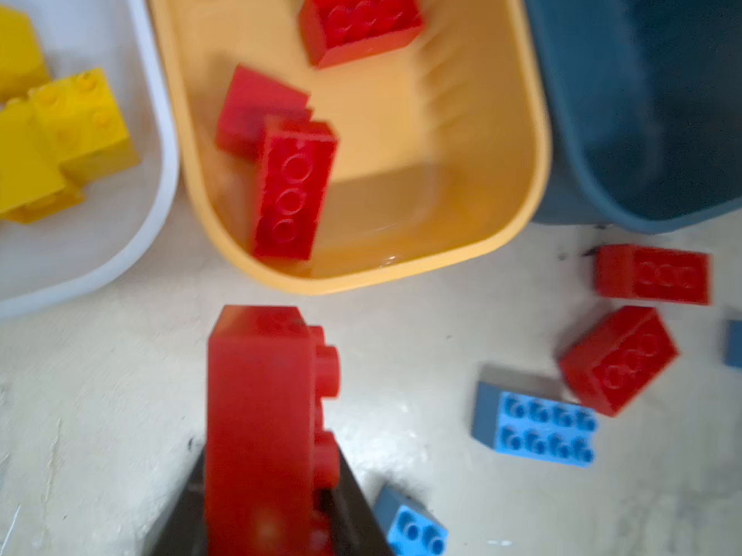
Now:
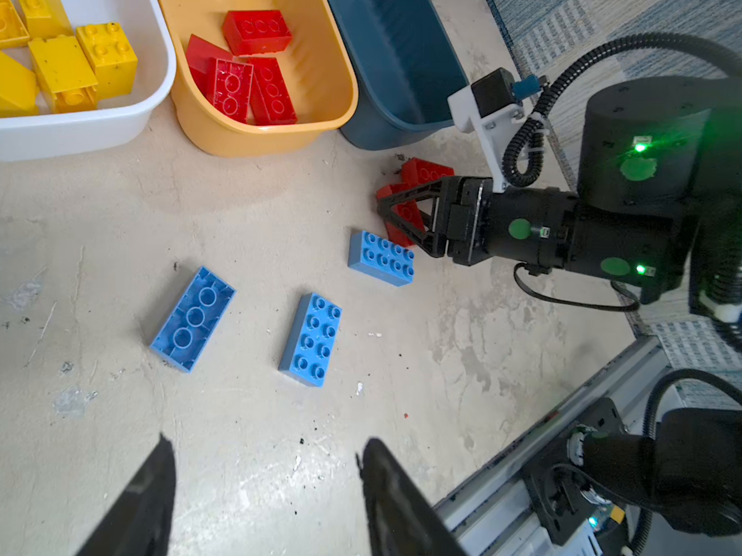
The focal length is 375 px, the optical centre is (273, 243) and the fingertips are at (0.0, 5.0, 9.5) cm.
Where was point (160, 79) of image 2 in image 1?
[153, 192]
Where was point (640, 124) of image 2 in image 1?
out of view
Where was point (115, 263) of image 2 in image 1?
[103, 444]
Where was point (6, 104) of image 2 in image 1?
out of view
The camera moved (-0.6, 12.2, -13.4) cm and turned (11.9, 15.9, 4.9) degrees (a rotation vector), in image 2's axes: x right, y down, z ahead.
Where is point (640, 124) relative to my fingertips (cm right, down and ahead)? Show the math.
Same point in image 1: out of view, so can't triangulate
Depth by eye ≈ 20.7 cm
Right of the camera ≈ 20.4 cm
Down from the camera ≈ -6.2 cm
From the fingertips = (right, down, depth) - fingertips = (20.4, -6.2, 20.7) - (0.0, 5.0, 9.5) = (20.4, -11.2, 11.2) cm
Is that point where the fingertips would close? no
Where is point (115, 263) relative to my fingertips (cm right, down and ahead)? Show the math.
Same point in image 1: (103, 444)
Lens distortion: small
With the camera's turn undone = (103, 444) rotated by (-11.9, -15.9, -4.9) degrees = (-63, 645)
Shift in y = 645 - 263 = 382 px
Pixels from centre = 645 - 243 = 402 px
Depth = (focal length · move down - pixels from centre · move ahead) / shift = (375 · 12.2 - 402 · (-13.4)) / 382 = (4575 - (-5386.8)) / 382 = 9961.8 / 382 = 26.1 cm
Right of the camera = (x - centre x) · depth / focal length = (115 - 273) · 26.1 / 375 = -11.0 cm
Down from the camera = (y - centre y) · depth / focal length = (263 - 243) · 26.1 / 375 = 1.4 cm
From the fingertips = (right, down, depth) - fingertips = (-11.0, 1.4, 26.1) - (0.0, 5.0, 9.5) = (-11.0, -3.6, 16.6) cm
Is that point where the fingertips would close? no
